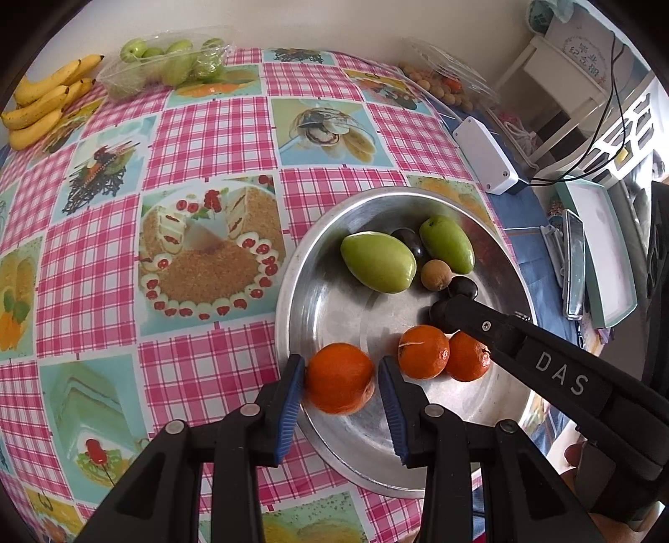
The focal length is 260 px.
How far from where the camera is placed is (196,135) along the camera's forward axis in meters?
0.181

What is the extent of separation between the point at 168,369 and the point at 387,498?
0.175m

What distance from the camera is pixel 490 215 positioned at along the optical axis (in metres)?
0.263

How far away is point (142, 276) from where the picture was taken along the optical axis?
0.461 feet

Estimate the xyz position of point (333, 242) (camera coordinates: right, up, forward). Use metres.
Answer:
(-0.003, 0.034, 0.168)

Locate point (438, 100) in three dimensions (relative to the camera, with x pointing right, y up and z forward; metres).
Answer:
(0.155, 0.302, 0.295)

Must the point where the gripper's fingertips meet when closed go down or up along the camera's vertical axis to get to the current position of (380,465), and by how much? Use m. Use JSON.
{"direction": "down", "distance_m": 0.074}

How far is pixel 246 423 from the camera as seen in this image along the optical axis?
0.217 ft

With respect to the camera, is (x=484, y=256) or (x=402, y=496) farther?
(x=484, y=256)

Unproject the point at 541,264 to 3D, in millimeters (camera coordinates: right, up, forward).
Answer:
(283, 41, 277)

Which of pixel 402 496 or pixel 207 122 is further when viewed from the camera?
pixel 207 122

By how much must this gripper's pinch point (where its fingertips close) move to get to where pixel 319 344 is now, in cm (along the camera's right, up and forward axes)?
(-1.2, 0.2, 3.1)

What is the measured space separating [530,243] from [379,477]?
34.4 centimetres

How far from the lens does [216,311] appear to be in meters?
0.151

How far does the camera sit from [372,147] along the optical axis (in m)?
0.236

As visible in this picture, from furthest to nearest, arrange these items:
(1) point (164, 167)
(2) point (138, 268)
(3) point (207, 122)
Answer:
1. (3) point (207, 122)
2. (1) point (164, 167)
3. (2) point (138, 268)

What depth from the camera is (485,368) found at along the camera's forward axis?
159 millimetres

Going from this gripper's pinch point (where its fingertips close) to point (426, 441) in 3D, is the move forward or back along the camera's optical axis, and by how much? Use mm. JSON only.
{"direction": "back", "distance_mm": 67}

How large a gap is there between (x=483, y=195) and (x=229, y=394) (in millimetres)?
340

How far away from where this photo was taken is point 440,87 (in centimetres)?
32.7

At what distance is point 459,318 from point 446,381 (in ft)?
0.250

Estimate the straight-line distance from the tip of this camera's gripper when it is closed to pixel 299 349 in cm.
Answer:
2.5

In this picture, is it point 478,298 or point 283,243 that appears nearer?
point 283,243

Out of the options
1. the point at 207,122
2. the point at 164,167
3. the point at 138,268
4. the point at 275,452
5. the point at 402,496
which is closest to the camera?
the point at 275,452

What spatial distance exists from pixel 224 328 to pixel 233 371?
0.093 ft

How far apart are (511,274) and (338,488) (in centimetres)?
23.3

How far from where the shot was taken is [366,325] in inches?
6.99
